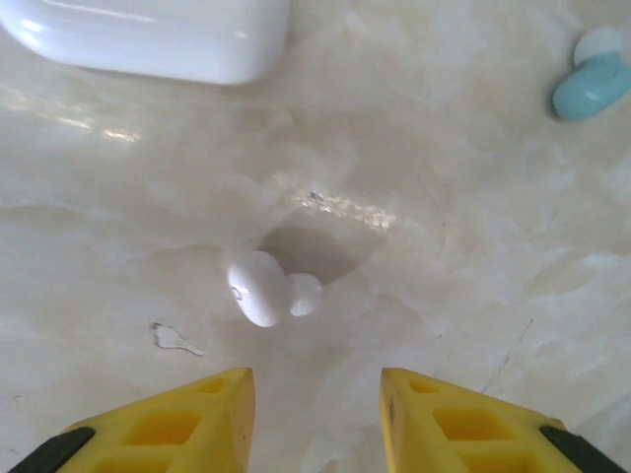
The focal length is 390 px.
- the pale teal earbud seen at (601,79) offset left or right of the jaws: right 8.2 cm
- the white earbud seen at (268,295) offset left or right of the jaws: left 1.3 cm
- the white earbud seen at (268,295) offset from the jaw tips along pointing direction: 2.0 cm
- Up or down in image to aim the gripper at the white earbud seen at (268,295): up
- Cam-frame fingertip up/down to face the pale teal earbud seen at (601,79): up
